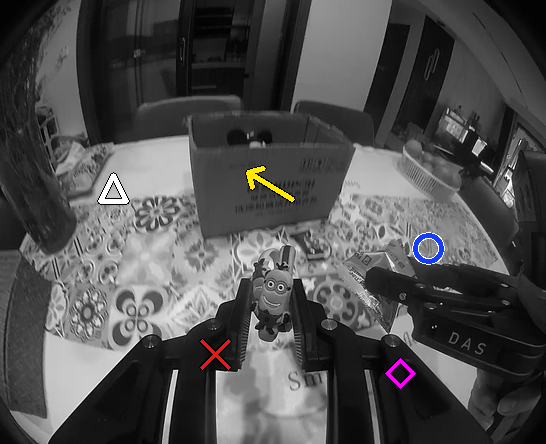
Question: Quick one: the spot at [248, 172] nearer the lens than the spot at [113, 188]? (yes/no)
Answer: yes

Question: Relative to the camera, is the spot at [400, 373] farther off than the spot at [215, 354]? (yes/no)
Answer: no

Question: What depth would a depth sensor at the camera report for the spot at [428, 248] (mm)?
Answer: 385 mm

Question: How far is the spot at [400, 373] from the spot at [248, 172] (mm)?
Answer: 249 mm

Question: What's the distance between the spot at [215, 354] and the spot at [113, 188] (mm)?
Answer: 488 mm

